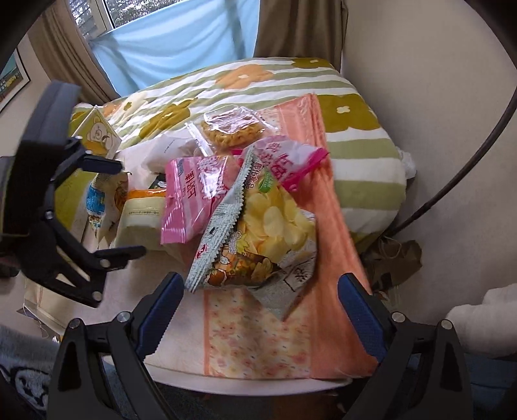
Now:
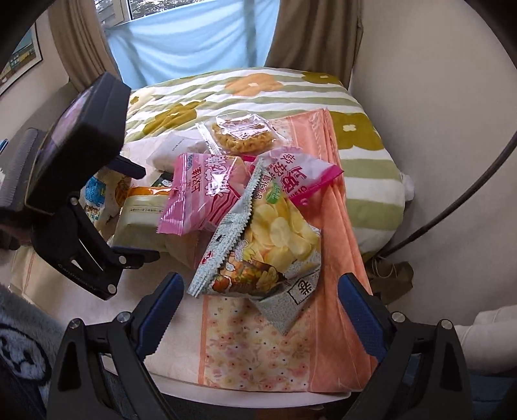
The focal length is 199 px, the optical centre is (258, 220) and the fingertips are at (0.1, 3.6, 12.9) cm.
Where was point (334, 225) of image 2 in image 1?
[323, 209]
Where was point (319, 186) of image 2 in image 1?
[306, 171]
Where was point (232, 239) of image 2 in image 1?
[225, 232]
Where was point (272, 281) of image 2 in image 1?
[266, 271]
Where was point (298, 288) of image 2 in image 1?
[294, 275]
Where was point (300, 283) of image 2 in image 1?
[295, 271]
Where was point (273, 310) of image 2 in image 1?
[270, 298]
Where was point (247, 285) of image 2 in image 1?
[242, 277]
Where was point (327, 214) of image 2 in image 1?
[316, 198]
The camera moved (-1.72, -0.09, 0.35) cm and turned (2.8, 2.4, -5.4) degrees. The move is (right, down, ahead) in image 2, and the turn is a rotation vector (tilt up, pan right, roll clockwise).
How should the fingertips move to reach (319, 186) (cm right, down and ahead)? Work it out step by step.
Match in image 1: (306, 171)
Lens distortion: small
Without the rotation = (306, 171) rotated by (-2.8, -2.4, 5.4) degrees = (301, 186)
Shift in x = 301 − 319 = -18 px
Pixels from centre = 301 − 258 = 43 px
Depth = (focal length × move right − pixels from centre × move ahead) / shift = (199 × (-1.72) − 43 × 0.35) / (-18) = (-342.28 − 15.05) / (-18) = -357.33 / (-18) = 19.9 cm
Right of the camera ≈ 6.3 cm
Down from the camera ≈ -3.5 cm
Offset = (right, down, depth) − fingertips = (6.3, -3.5, 19.9) − (0.1, 3.6, 12.9) = (6.2, -7.1, 7.0) cm
Between the fingers? no
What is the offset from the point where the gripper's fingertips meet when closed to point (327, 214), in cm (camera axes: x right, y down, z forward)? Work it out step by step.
Match in image 1: (316, 198)
Lens distortion: small
Without the rotation = (316, 198) rotated by (-2.8, -2.4, 5.4) degrees = (308, 213)
Shift in x = 308 − 327 = -19 px
Pixels from centre = 308 − 258 = 50 px
Depth = (focal length × move right − pixels from centre × move ahead) / shift = (199 × (-1.72) − 50 × 0.35) / (-19) = (-342.28 − 17.5) / (-19) = -359.78 / (-19) = 18.9 cm
Right of the camera ≈ 6.8 cm
Down from the camera ≈ -0.6 cm
Offset = (right, down, depth) − fingertips = (6.8, -0.6, 18.9) − (0.1, 3.6, 12.9) = (6.7, -4.2, 6.0) cm
Between the fingers? no
